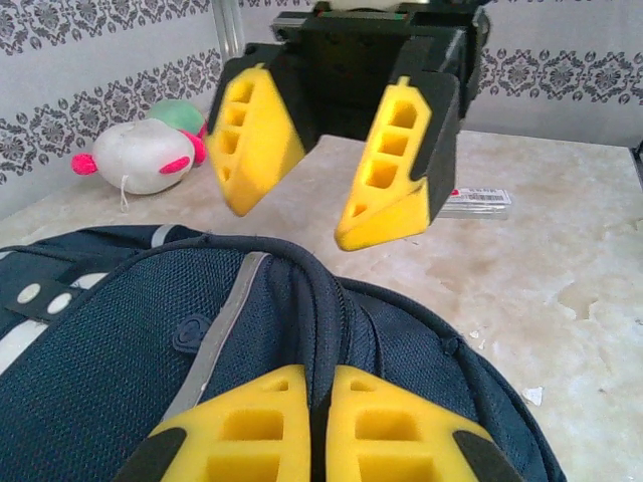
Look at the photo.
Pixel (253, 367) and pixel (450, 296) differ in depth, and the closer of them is pixel (253, 367).
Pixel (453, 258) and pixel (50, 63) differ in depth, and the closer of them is pixel (453, 258).
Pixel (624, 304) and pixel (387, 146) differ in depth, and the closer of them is pixel (387, 146).
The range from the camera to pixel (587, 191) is 45.8 centimetres.
